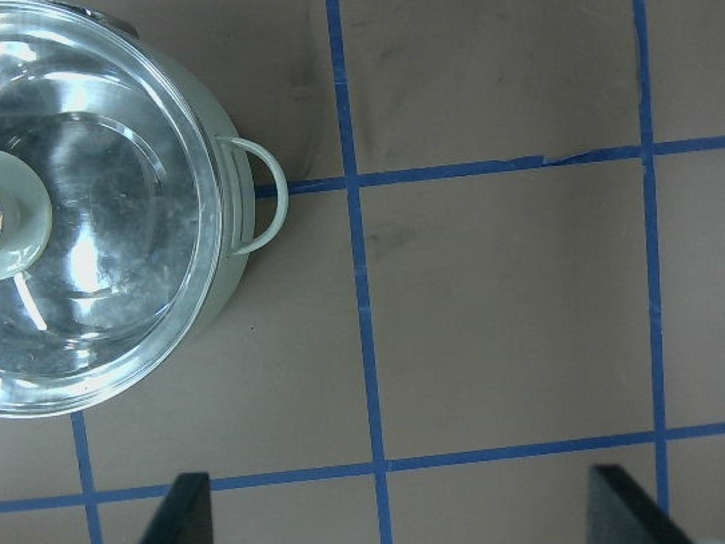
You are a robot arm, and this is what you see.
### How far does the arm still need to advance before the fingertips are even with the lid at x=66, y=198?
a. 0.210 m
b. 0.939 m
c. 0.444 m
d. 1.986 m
a

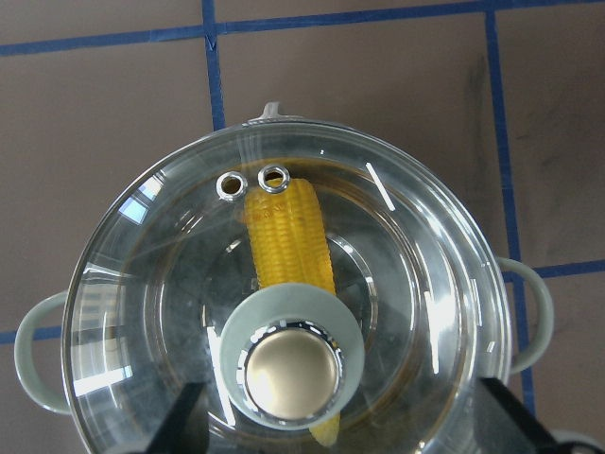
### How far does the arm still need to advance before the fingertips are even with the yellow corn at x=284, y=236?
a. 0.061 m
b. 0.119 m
b

